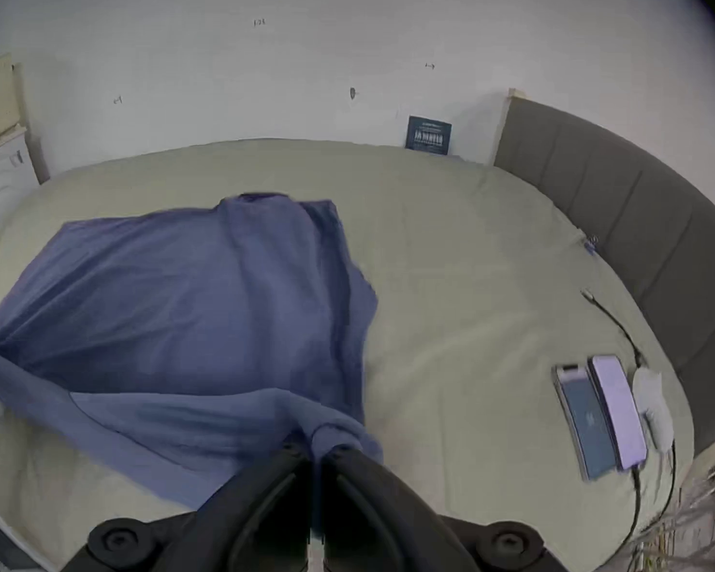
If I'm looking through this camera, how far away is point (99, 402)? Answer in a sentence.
The z-distance from the camera to point (99, 402) is 13.0 cm.
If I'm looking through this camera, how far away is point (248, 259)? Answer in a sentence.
The z-distance from the camera to point (248, 259) is 29.6 cm.
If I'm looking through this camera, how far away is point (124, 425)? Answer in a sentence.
The z-distance from the camera to point (124, 425) is 13.3 cm.
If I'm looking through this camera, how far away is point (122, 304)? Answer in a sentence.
The z-distance from the camera to point (122, 304) is 22.9 cm.
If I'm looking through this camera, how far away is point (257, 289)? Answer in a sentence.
The z-distance from the camera to point (257, 289) is 26.8 cm.
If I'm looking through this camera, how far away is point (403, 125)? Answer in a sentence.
The z-distance from the camera to point (403, 125) is 95.0 cm.
